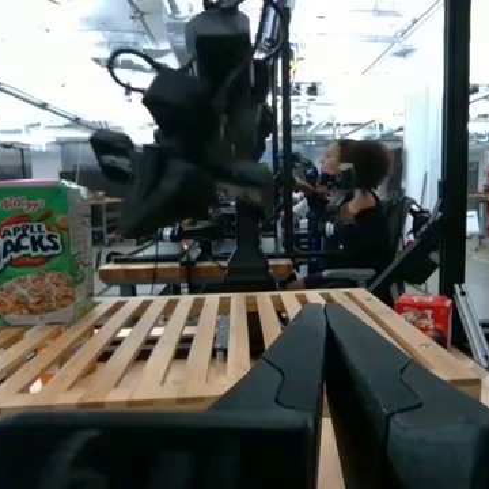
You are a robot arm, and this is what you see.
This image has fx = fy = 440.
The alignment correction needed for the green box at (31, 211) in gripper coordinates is 23.0 cm left and 4.3 cm down.
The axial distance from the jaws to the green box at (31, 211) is 26.6 cm.
